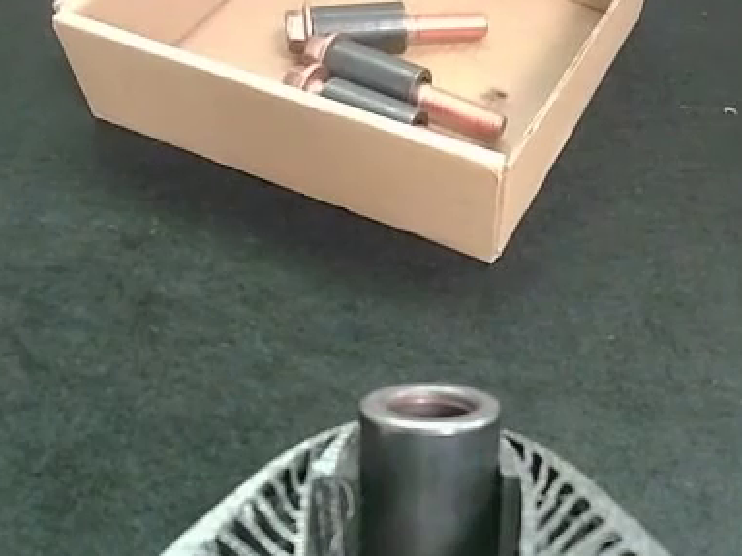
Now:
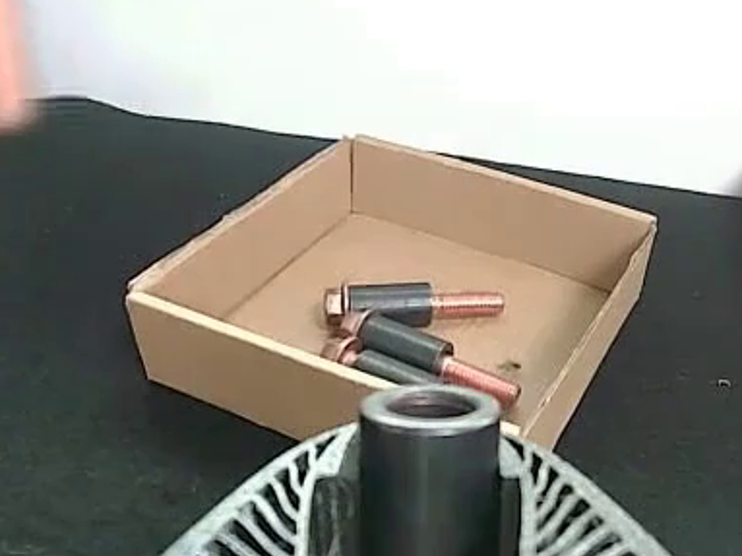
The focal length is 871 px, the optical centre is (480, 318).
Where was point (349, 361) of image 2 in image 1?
[316, 90]
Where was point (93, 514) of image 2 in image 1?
[48, 260]
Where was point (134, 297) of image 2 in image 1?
[63, 19]
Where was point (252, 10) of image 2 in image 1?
out of view
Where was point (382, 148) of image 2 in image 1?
out of view
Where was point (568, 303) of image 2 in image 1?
[559, 25]
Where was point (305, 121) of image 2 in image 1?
out of view
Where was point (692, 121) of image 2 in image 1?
out of view
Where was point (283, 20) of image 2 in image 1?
out of view
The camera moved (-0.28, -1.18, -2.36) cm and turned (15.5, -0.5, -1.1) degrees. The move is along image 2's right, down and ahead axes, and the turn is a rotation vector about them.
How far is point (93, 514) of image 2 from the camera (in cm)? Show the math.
Same point in image 1: (48, 260)
Lens distortion: small
With the camera's turn undone = (48, 260) rotated by (-15.5, 0.5, 1.1) degrees = (49, 489)
Disparity in x = 49 − 93 = -44 px
Pixels from centre = 49 − 480 = -431 px
Depth = (focal length × move right − pixels from centre × move ahead) ÷ disparity = (871 × (-0.28) − (-431) × (-2.36)) ÷ (-44) = (-243.88 − 1017.16) ÷ (-44) = -1261.04 ÷ (-44) = 28.7 cm
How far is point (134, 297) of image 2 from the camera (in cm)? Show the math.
Same point in image 1: (63, 19)
Lens distortion: small
With the camera's turn undone = (63, 19) rotated by (-15.5, 0.5, 1.1) degrees = (98, 259)
Disparity in y = 259 − 297 = -38 px
Pixels from centre = 259 − 318 = -59 px
Depth = (focal length × move down − pixels from centre × move ahead) ÷ disparity = (871 × (-1.18) − (-59) × (-2.36)) ÷ (-38) = (-1027.78 − 139.24) ÷ (-38) = -1167.02 ÷ (-38) = 30.7 cm
